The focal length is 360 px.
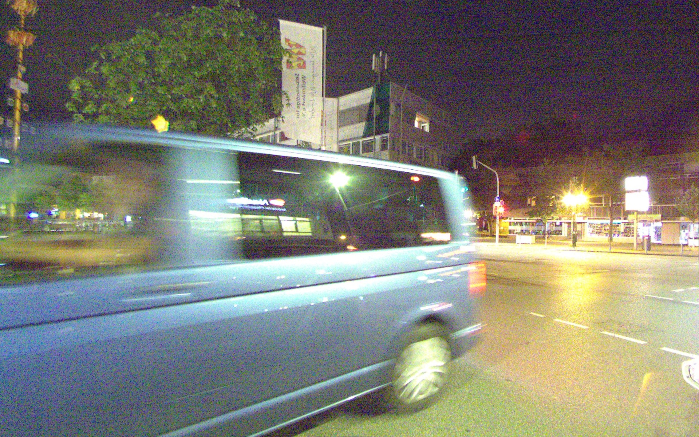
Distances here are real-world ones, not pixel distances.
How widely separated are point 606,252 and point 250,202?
2441cm

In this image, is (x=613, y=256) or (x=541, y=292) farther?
(x=613, y=256)

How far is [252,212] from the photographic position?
6.75ft

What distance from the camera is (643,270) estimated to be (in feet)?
40.7

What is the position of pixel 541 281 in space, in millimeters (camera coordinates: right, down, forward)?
(5054, 1550, 9562)

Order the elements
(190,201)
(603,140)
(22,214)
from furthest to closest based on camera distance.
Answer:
(603,140), (190,201), (22,214)

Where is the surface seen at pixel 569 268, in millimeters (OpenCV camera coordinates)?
(7912, 1637, 13032)

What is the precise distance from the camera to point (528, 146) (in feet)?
211

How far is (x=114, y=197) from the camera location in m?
1.61

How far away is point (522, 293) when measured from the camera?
309 inches

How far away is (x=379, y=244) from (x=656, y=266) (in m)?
16.5

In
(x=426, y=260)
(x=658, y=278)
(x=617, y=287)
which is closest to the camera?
(x=426, y=260)

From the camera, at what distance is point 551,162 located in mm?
43437

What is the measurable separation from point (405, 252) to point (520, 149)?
72.7m

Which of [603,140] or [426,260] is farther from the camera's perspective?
[603,140]

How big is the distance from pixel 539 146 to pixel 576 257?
5867 cm

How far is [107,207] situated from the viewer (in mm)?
1580

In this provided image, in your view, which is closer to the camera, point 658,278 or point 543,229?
point 658,278

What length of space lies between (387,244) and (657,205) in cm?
5397

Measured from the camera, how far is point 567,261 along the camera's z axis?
1560 centimetres

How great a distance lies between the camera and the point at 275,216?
207cm

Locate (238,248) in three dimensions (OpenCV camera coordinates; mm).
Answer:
(-669, 156, 2115)

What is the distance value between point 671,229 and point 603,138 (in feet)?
48.4
